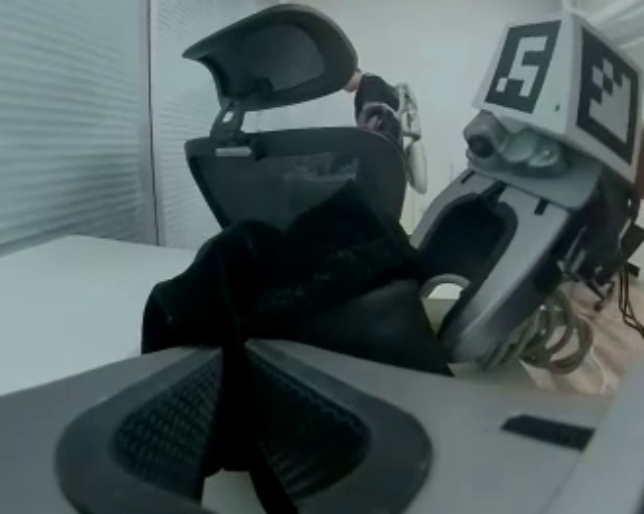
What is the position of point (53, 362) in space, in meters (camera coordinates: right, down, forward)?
(-0.184, 0.091, 0.158)

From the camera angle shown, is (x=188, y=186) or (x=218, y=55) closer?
(x=218, y=55)

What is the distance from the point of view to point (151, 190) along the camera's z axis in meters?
0.667

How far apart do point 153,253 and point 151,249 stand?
0.060ft

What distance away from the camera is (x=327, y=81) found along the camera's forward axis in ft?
1.447

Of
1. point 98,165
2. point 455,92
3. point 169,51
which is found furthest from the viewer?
point 455,92

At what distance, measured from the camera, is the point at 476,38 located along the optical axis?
8.111 feet

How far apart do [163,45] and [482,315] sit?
0.903 m

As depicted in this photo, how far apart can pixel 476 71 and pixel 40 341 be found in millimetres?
3561

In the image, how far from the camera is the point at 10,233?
0.974 ft

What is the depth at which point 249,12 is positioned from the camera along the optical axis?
4.368 feet

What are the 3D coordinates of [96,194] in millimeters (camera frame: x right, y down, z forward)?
(-465, -116, 485)

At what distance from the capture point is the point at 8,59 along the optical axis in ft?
0.691

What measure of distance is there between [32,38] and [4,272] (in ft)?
1.322

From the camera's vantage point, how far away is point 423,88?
2.676 m

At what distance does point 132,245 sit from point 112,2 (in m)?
0.573

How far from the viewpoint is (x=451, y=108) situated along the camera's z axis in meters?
2.739

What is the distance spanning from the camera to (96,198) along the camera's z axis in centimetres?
48.7

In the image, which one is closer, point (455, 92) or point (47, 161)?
point (47, 161)

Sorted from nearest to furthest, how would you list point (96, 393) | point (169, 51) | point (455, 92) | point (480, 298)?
point (96, 393) → point (480, 298) → point (169, 51) → point (455, 92)

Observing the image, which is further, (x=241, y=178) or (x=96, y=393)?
(x=241, y=178)

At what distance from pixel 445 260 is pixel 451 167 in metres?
3.115

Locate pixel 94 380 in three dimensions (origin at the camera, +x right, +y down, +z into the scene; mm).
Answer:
(-59, 39, 66)
